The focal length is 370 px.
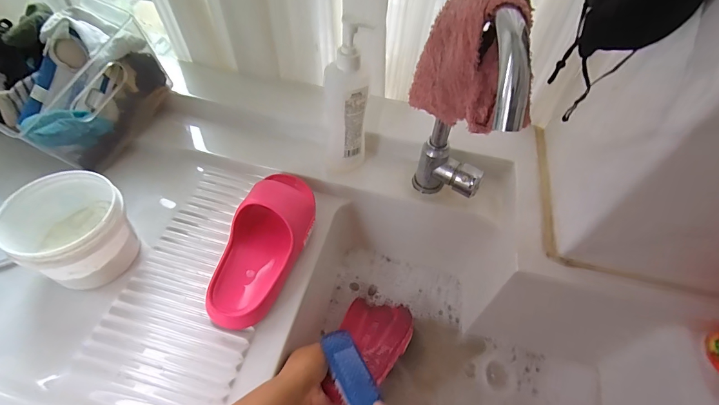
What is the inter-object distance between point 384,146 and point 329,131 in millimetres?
106

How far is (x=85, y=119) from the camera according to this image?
1.714 ft

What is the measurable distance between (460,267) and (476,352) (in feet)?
0.459

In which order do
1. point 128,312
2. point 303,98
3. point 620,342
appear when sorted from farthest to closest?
point 303,98
point 620,342
point 128,312

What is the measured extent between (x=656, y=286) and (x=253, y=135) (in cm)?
74.8

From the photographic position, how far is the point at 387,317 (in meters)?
0.569

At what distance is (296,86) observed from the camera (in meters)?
0.703

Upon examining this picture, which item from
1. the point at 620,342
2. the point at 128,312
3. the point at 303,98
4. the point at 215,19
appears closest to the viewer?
the point at 128,312

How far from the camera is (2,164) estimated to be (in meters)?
0.610

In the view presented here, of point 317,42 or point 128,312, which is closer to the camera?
point 128,312

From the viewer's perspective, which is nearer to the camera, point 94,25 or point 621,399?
point 621,399

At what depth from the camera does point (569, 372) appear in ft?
1.812

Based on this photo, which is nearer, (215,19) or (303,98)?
(215,19)

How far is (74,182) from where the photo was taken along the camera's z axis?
18.16 inches

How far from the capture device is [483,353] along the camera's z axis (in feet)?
1.855

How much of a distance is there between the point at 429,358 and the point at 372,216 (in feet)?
0.822

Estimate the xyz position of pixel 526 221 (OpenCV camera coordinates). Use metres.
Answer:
(0.230, 0.026, 0.512)

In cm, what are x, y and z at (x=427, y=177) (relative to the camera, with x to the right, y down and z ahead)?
(10.3, -3.9, 56.3)

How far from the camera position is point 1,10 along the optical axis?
2.067ft

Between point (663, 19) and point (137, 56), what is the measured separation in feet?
2.145

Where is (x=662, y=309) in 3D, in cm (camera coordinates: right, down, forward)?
(40.9, 14.4, 50.1)

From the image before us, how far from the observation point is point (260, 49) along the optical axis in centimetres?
65.4

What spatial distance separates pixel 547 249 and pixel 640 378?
20.4 centimetres
